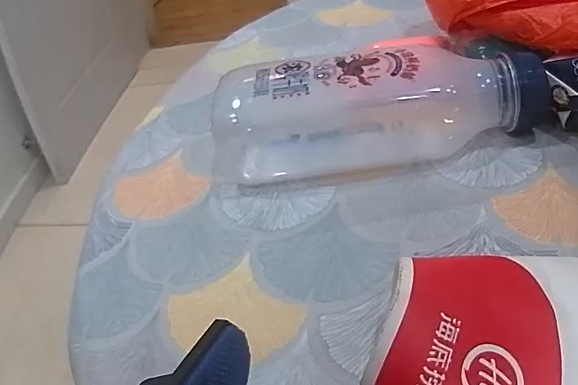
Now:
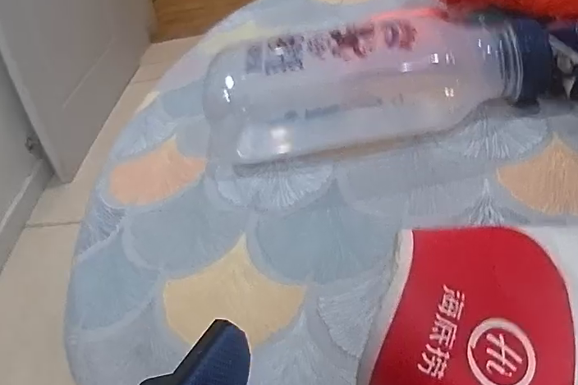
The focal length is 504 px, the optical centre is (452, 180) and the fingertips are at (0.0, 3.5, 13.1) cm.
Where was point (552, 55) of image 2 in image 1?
[549, 87]
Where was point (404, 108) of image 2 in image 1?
[404, 135]
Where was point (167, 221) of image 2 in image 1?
[172, 236]
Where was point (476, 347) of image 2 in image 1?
[470, 370]
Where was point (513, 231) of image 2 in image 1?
[507, 260]
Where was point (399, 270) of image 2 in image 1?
[400, 296]
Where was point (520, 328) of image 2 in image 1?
[511, 353]
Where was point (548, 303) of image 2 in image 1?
[538, 329]
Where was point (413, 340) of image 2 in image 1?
[411, 362]
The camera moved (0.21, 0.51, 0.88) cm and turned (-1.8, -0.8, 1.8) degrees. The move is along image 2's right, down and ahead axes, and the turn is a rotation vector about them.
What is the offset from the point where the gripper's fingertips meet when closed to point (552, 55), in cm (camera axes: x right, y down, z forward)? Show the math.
In image 1: (549, 87)
Lens distortion: too large to triangulate
Estimated depth ≈ 23.2 cm
Right of the camera ≈ 4.8 cm
Down from the camera ≈ -6.0 cm
Offset = (right, down, depth) − fingertips = (4.8, -6.0, 23.2) − (0.0, 3.5, 13.1) = (4.8, -9.5, 10.1) cm
Between the fingers? no
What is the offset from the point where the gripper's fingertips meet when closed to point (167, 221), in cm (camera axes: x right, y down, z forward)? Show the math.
In image 1: (172, 236)
Lens distortion: significant, but it mostly cancels in the depth
Corrected for the turn = (172, 236) rotated by (1.8, 0.8, -1.8) degrees = (184, 228)
Parallax in x = 184 − 167 = 17 px
Pixels from centre = 184 − 452 = -268 px
Depth = (focal length × move right − pixels from centre × move ahead) / parallax = (504 × 0.21 − (-268) × 0.88) / 17 = (105.84 − (-235.84)) / 17 = 341.68 / 17 = 20.1 cm
Right of the camera ≈ -12.9 cm
Down from the camera ≈ 1.8 cm
Offset = (right, down, depth) − fingertips = (-12.9, 1.8, 20.1) − (0.0, 3.5, 13.1) = (-12.9, -1.7, 7.0) cm
Between the fingers? no
